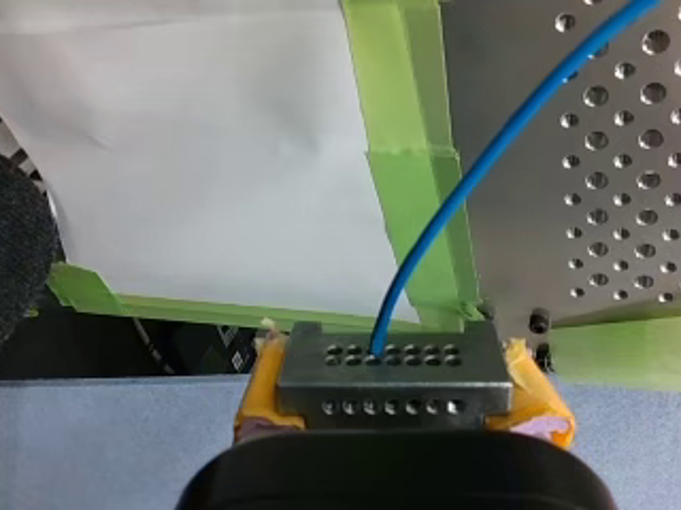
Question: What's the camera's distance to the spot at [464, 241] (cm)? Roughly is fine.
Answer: Its depth is about 32 centimeters.

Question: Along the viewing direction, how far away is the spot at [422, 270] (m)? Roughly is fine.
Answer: The camera is 0.34 meters from the spot at [422, 270].

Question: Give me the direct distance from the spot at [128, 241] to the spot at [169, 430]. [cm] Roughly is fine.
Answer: It comes to 14 centimeters.

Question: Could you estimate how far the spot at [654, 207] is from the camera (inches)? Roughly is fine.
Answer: Approximately 10 inches.

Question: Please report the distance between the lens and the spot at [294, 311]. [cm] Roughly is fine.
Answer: The spot at [294, 311] sits about 42 centimeters away.

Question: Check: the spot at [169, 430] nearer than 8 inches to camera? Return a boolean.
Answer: False

